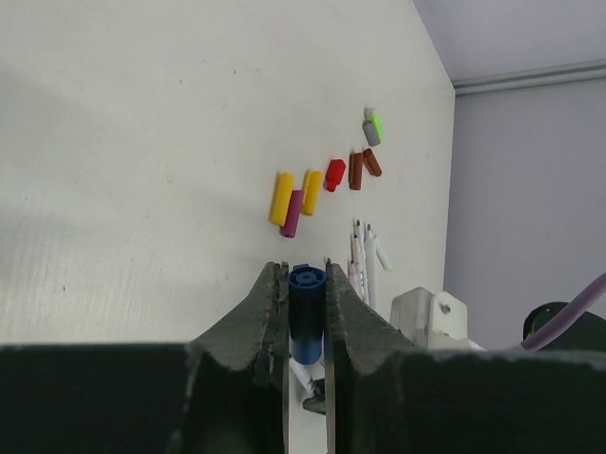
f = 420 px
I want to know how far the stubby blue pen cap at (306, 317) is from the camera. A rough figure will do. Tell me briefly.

Depth: 13 centimetres.

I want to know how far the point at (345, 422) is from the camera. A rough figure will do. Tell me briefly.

Depth: 6 centimetres.

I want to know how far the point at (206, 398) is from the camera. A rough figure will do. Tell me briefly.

Depth: 4 centimetres.

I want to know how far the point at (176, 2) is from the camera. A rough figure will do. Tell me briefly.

Depth: 25 centimetres.

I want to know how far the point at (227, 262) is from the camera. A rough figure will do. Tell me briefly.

Depth: 29 centimetres.

